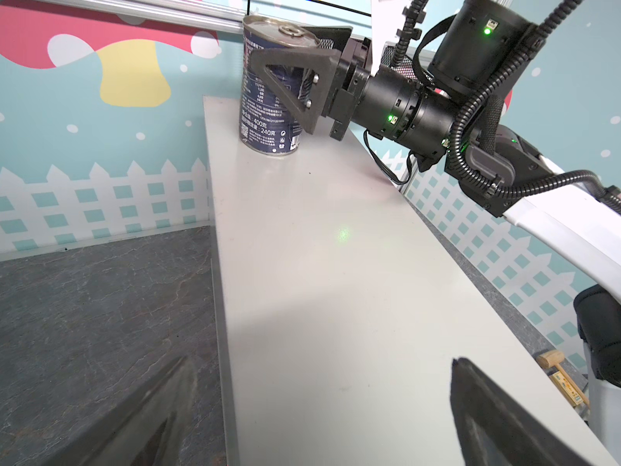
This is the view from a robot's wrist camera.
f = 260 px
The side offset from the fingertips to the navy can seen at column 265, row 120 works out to 5.4 cm to the left.
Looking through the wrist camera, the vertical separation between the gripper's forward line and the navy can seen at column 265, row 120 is 5.7 cm up.
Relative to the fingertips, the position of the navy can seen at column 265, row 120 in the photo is higher.
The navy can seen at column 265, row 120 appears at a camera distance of 27.1 cm.
